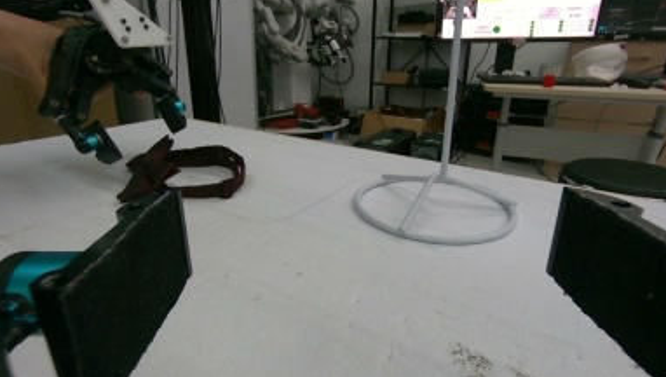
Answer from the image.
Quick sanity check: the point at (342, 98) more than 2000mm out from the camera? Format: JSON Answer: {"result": true}
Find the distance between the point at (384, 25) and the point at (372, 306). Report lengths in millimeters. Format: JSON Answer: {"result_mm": 3542}
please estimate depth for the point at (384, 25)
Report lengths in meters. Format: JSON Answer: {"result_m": 3.378}
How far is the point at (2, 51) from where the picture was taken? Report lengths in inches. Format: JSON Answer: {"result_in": 13.3}
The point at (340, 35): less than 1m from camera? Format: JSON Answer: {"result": false}
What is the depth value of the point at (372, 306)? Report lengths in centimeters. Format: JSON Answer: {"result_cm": 20.9}
